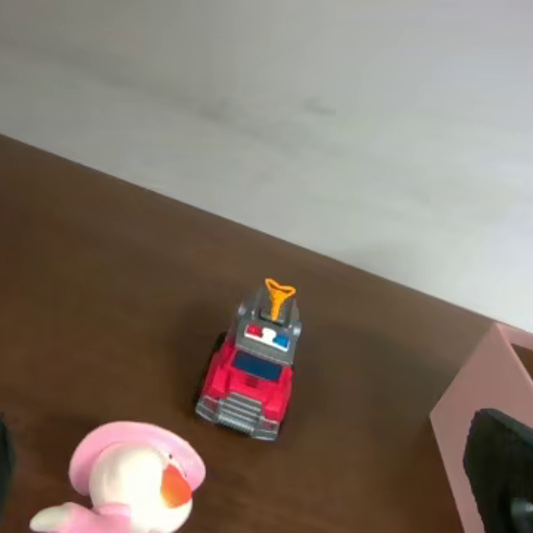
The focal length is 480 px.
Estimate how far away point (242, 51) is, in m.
0.55
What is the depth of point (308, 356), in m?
0.43
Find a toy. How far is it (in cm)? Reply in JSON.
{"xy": [243, 399], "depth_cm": 30.8}
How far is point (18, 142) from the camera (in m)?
0.65
